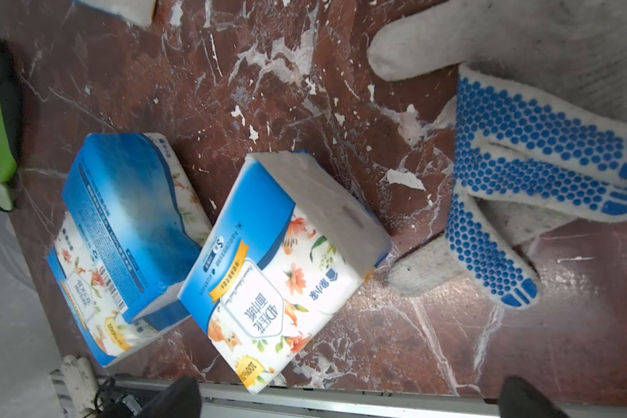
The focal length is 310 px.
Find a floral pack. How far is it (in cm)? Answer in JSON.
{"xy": [295, 244], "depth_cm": 16.4}
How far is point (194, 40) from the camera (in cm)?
26.4
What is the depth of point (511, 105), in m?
0.149
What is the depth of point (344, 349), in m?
0.258
